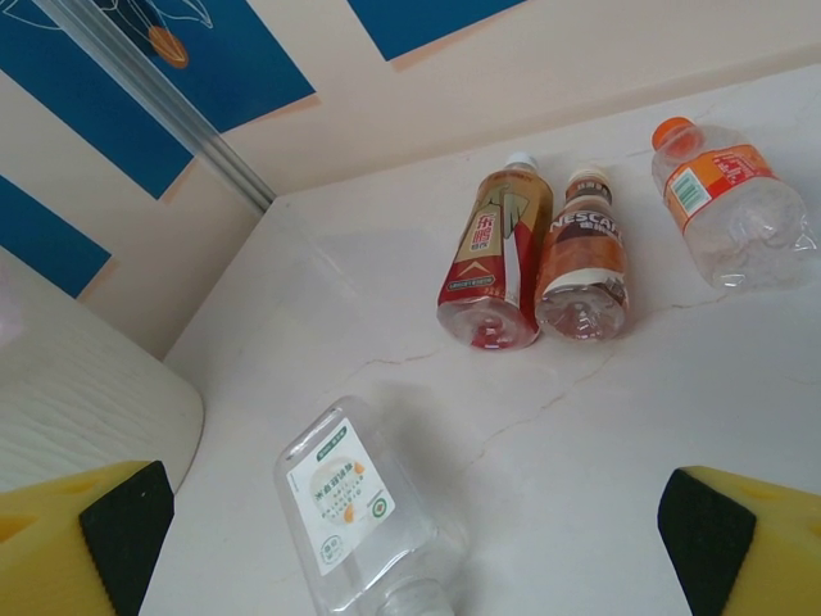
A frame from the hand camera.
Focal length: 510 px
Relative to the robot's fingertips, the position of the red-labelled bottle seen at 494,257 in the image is higher.
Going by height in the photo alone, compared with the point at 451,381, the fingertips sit lower.
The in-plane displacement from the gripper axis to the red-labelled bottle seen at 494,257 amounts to 5.7 cm right and 5.5 cm down.
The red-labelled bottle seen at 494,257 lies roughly 27.5 cm from the fingertips.
